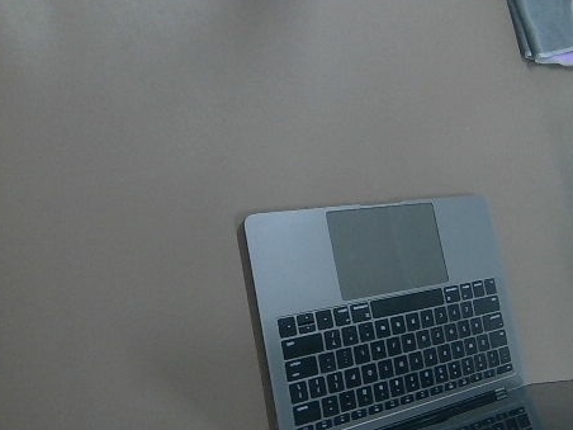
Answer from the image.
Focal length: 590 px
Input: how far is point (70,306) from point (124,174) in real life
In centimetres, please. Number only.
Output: 11.2
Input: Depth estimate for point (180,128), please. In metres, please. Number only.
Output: 0.506
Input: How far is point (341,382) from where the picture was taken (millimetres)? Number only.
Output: 513
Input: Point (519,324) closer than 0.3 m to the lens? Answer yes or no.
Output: no
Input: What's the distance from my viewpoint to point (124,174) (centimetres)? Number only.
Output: 47.2
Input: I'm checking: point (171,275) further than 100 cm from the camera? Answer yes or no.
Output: no
